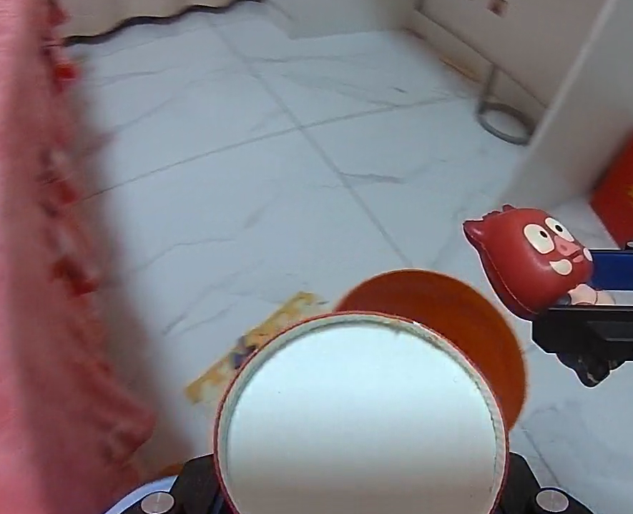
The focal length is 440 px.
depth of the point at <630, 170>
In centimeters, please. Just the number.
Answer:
94.4
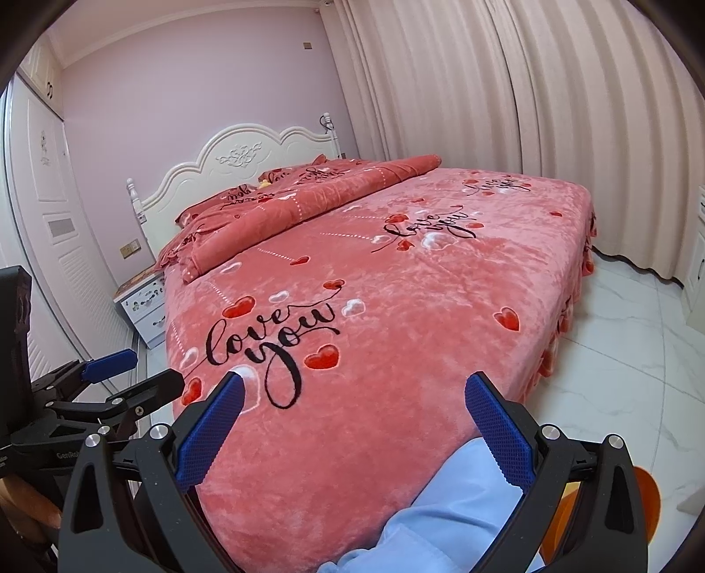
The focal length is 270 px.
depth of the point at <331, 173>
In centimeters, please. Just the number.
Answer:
165.5
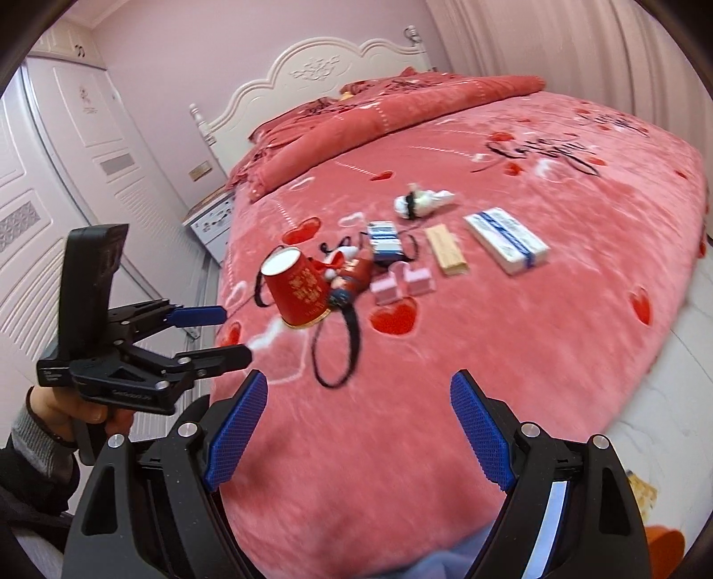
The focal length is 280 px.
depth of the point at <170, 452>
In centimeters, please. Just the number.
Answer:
6.0
